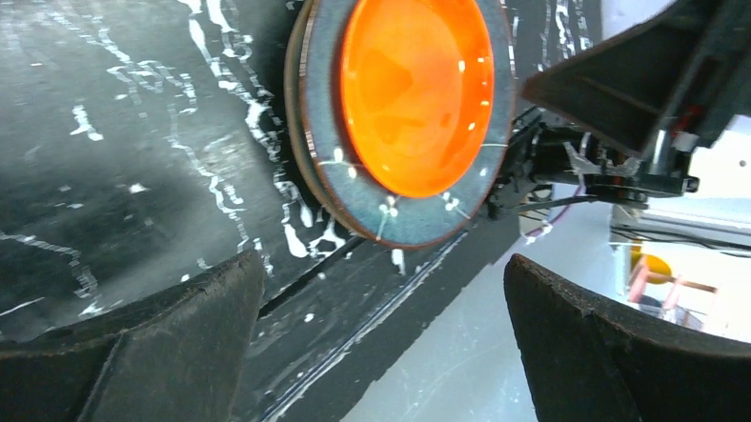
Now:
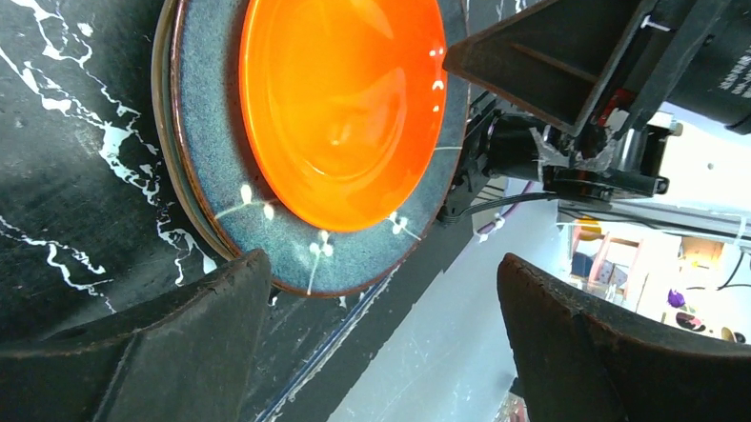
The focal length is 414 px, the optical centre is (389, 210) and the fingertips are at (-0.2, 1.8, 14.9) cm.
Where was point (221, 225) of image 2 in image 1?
[322, 170]
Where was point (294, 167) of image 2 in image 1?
[373, 140]
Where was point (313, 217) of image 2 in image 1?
[385, 179]
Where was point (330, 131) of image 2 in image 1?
[399, 121]
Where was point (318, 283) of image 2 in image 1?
[386, 234]
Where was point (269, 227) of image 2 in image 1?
[352, 183]
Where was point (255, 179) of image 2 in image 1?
[345, 146]
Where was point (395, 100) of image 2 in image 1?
[449, 101]
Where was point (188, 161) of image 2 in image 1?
[305, 120]
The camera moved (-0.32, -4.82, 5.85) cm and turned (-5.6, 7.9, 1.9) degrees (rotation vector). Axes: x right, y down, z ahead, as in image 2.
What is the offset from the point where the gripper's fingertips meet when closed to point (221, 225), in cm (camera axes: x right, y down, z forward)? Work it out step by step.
In image 1: (322, 170)
Lens distortion: small
Corrected for the turn = (322, 170) rotated by (5.6, -7.9, -1.9) degrees = (258, 130)
Parallax in y = 130 - 225 = -95 px
Pixels from centre = 130 - 210 = -80 px
Depth = (focal length * move down - pixels from centre * move ahead) / parallax = (414 * (-4.82) - (-80) * 5.85) / (-95) = (-1995.48 - (-468)) / (-95) = -1527.48 / (-95) = 16.1 cm
Right of the camera = (x - centre x) * depth / focal length = (221 - 389) * 16.1 / 414 = -6.5 cm
Down from the camera = (y - centre y) * depth / focal length = (225 - 210) * 16.1 / 414 = 0.6 cm
Offset = (right, down, depth) - fingertips = (-6.5, 0.6, 16.1) - (-0.2, 1.8, 14.9) = (-6.3, -1.2, 1.2) cm
Between the fingers? no
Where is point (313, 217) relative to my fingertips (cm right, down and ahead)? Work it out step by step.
In image 1: (385, 179)
Lens distortion: small
Corrected for the turn = (385, 179) rotated by (5.6, -7.9, -1.9) degrees = (325, 138)
Parallax in y = 138 - 217 = -79 px
Pixels from centre = 138 - 210 = -72 px
Depth = (focal length * move down - pixels from centre * move ahead) / parallax = (414 * (-4.82) - (-72) * 5.85) / (-79) = (-1995.48 - (-421.2)) / (-79) = -1574.28 / (-79) = 19.9 cm
Right of the camera = (x - centre x) * depth / focal length = (313 - 389) * 19.9 / 414 = -3.7 cm
Down from the camera = (y - centre y) * depth / focal length = (217 - 210) * 19.9 / 414 = 0.3 cm
Offset = (right, down, depth) - fingertips = (-3.7, 0.3, 19.9) - (-0.2, 1.8, 14.9) = (-3.5, -1.5, 5.0) cm
Between the fingers? no
